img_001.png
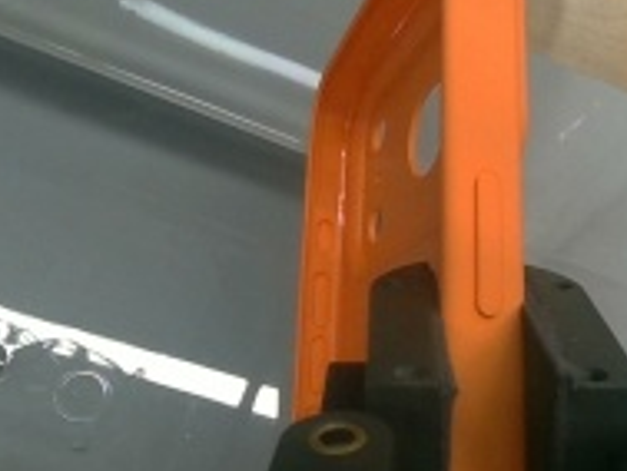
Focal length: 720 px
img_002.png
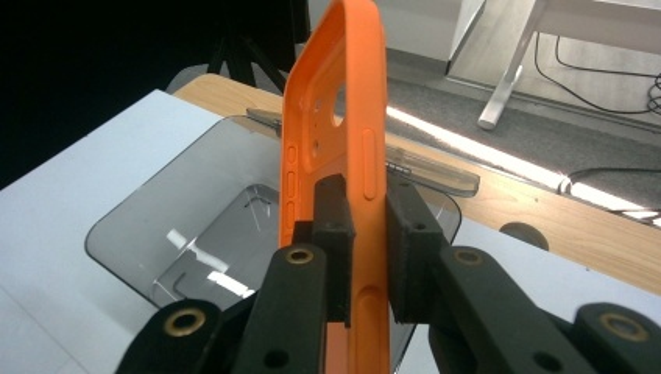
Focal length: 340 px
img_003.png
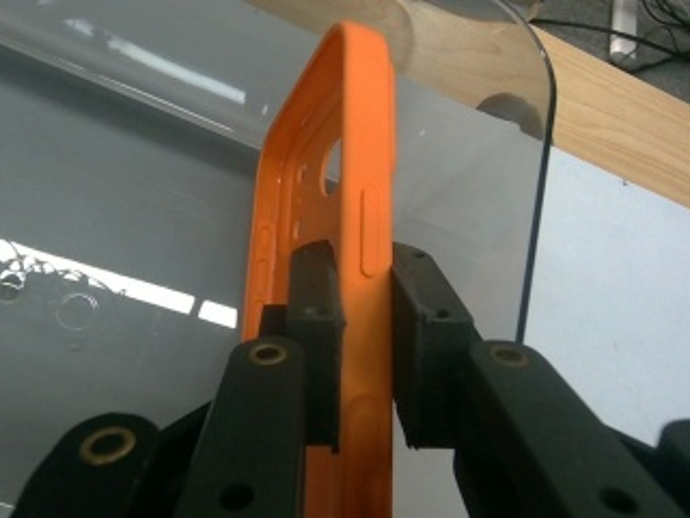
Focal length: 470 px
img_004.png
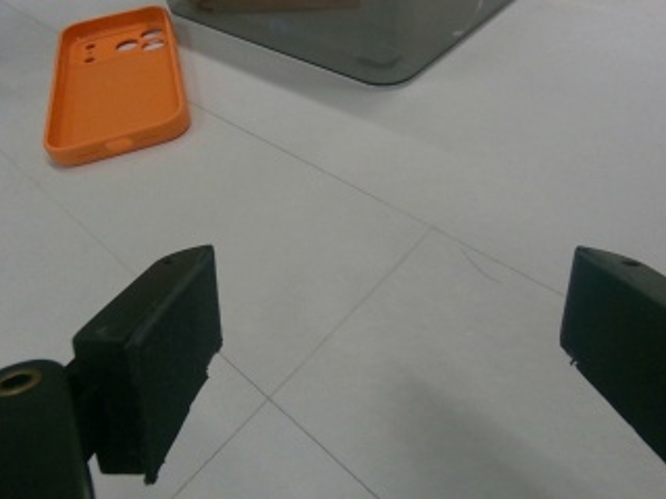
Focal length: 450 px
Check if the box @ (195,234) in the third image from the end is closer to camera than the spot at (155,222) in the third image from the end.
nope

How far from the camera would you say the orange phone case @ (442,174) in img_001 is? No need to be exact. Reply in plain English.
In camera coordinates, the orange phone case @ (442,174) in img_001 has a depth of 97 mm.

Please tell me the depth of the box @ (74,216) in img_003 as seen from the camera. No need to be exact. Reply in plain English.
From the lens, the box @ (74,216) in img_003 is about 155 mm away.

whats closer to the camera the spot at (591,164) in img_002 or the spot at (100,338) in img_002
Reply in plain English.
Depth-wise, of the spot at (591,164) in img_002 and the spot at (100,338) in img_002, the nearer is the spot at (100,338) in img_002.

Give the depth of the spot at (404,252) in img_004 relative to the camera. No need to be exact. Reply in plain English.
From the lens, the spot at (404,252) in img_004 is about 180 mm away.

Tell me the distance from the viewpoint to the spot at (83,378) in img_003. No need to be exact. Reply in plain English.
From the lens, the spot at (83,378) in img_003 is about 142 mm away.

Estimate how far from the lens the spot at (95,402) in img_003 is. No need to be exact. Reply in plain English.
Along the camera's viewing axis, the spot at (95,402) in img_003 is 142 mm out.

